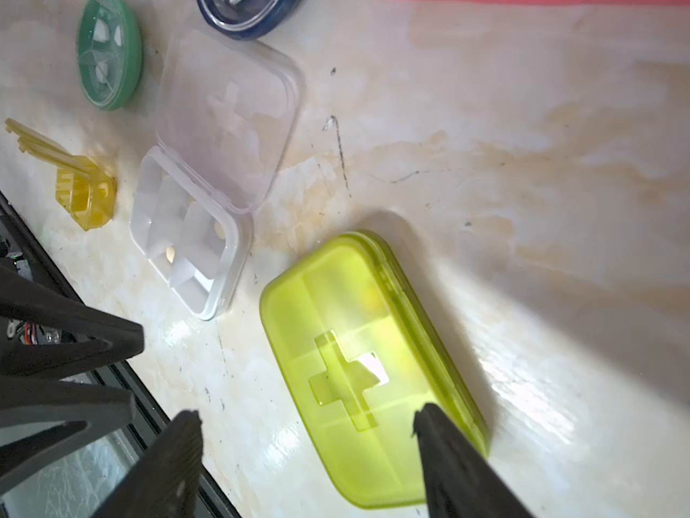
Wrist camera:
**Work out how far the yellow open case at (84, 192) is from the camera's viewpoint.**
approx. 0.266 meters

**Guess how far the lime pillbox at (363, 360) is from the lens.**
approx. 0.152 meters

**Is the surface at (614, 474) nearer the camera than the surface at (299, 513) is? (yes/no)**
yes

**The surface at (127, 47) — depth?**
approx. 0.209 meters

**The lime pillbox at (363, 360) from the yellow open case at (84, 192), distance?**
approx. 0.259 meters

